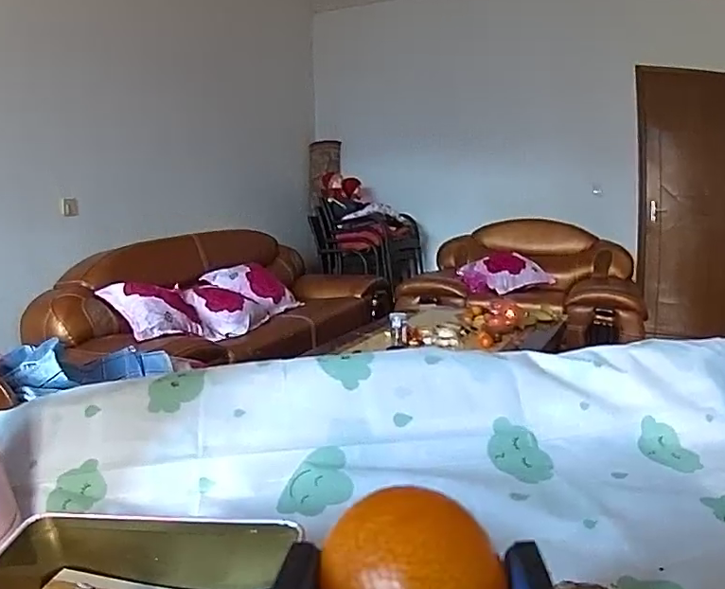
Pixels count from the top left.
please estimate depth for point (48, 176)
Answer:
It's 2.57 m away.
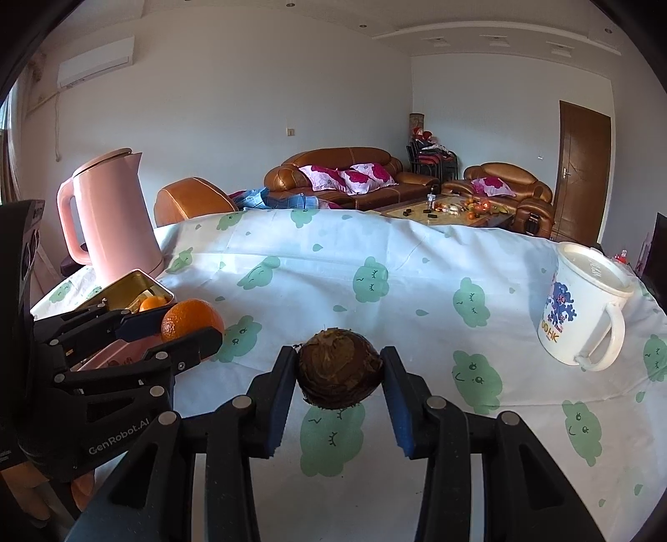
please estimate depth for point (339, 146)
Answer:
It's 3.01 m away.
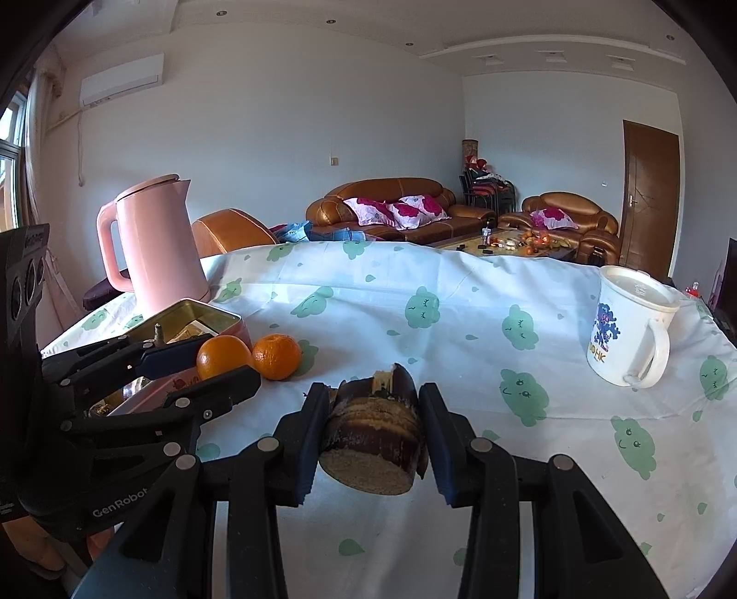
please estimate depth for point (527, 262)
Answer:
It's 0.33 m away.
